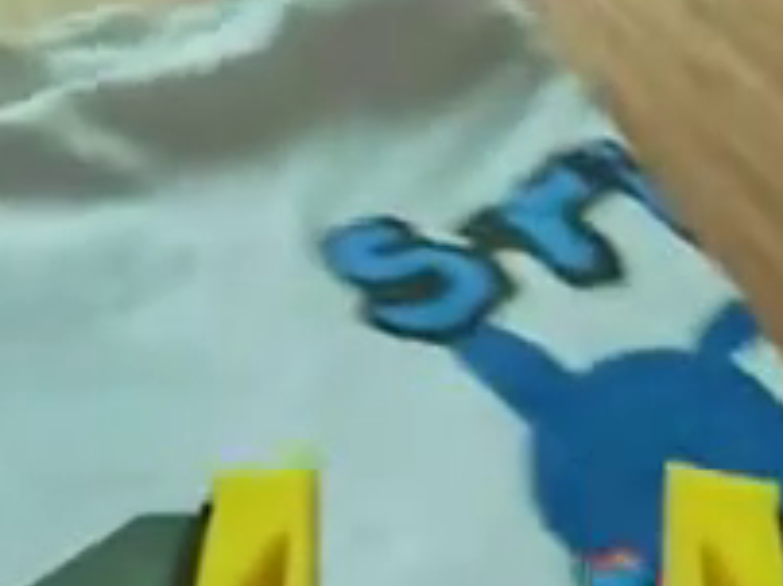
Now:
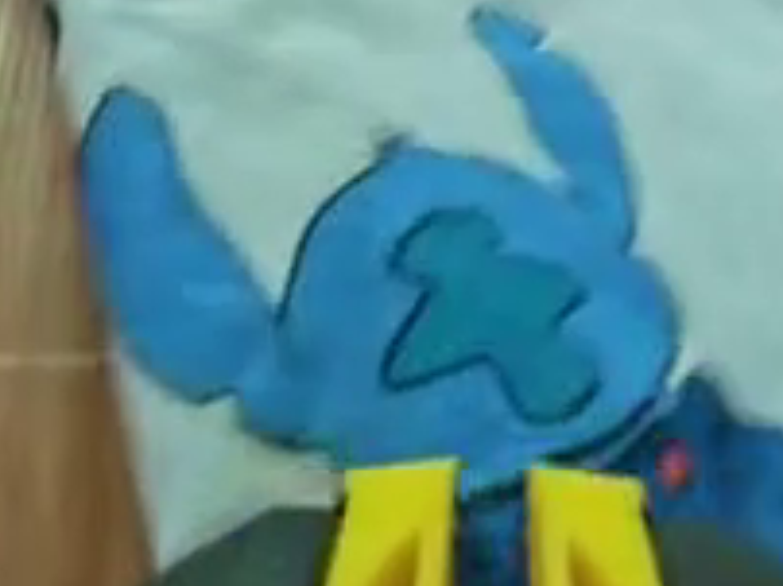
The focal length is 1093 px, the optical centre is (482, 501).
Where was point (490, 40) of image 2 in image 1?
[342, 263]
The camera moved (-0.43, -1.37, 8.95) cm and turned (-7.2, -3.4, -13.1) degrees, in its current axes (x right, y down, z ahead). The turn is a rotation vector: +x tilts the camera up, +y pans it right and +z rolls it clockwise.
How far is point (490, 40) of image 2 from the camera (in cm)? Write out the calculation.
Same point in image 1: (342, 263)
Lens distortion: too large to triangulate
Depth ≈ 28.0 cm
